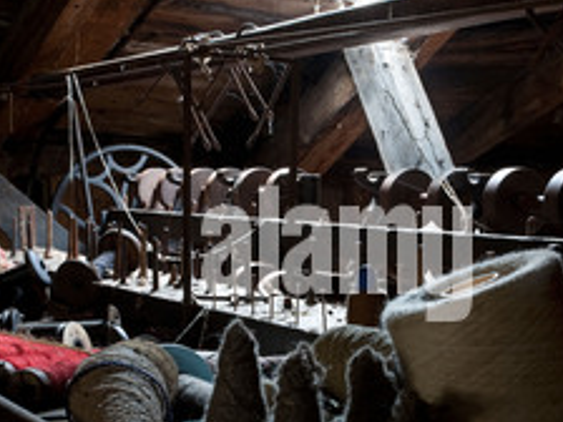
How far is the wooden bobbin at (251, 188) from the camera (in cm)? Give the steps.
Opposite edges: (265, 167), (247, 213)
True size ≈ 27.3 cm
Apparent size = √((265 − 247)² + (213 − 167)²) = 49 px
Focal length ≈ 1010 px
Distance from the camera = focal length × true size ÷ apparent size = 1010 × 27.3 ÷ 49 = 562.7 cm
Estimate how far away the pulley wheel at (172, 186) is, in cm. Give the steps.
Opposite edges: (171, 168), (170, 209)
True size ≈ 27.4 cm
Apparent size = √((171 − 170)² + (209 − 168)²) = 41 px
Distance from the camera = focal length × true size ÷ apparent size = 1010 × 27.4 ÷ 41 = 675.0 cm
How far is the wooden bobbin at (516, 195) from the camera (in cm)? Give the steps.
Opposite edges: (512, 166), (512, 233)
True size ≈ 26.0 cm
Apparent size = 233 − 166 = 67 px
Distance from the camera = focal length × true size ÷ apparent size = 1010 × 26.0 ÷ 67 = 391.9 cm
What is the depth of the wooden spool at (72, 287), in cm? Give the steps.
Opposite edges: (75, 259), (75, 315)
True size ≈ 24.4 cm
Apparent size = 315 − 259 = 56 px
Distance from the camera = focal length × true size ÷ apparent size = 1010 × 24.4 ÷ 56 = 440.1 cm
